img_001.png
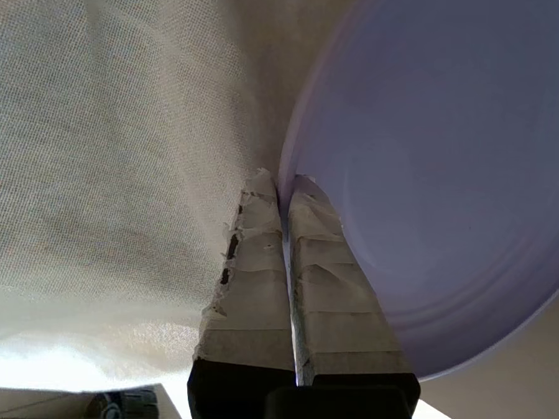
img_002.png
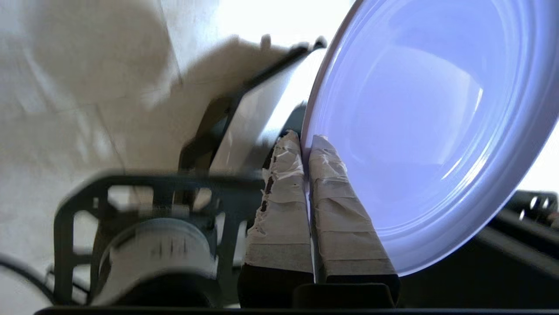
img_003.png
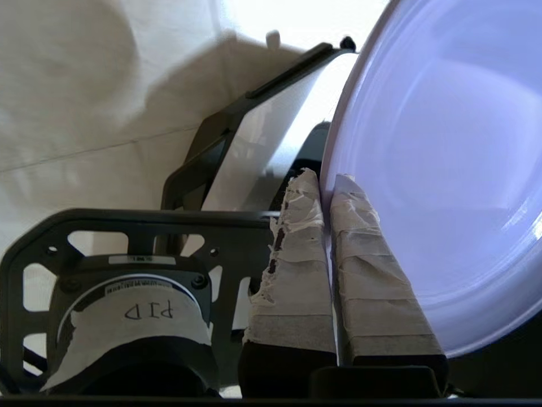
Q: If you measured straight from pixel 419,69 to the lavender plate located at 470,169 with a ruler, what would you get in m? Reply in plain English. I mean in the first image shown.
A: Going straight from pixel 419,69 to the lavender plate located at 470,169 covers 0.064 meters.
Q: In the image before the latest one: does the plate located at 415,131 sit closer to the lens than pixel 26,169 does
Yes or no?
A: Yes
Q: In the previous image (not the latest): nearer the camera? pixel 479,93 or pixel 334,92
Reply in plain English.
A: Of the two, pixel 479,93 and pixel 334,92, the one nearest the camera is pixel 334,92.
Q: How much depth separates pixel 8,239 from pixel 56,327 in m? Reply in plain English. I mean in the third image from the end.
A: Pixel 56,327 is farther from the camera than pixel 8,239 by 0.027 meters.
